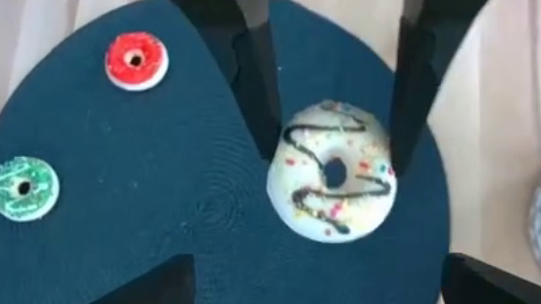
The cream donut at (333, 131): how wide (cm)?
4.3

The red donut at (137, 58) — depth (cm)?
36.6

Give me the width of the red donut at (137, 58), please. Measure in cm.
4.9

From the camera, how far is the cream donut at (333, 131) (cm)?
15.5

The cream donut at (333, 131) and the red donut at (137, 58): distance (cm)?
27.2

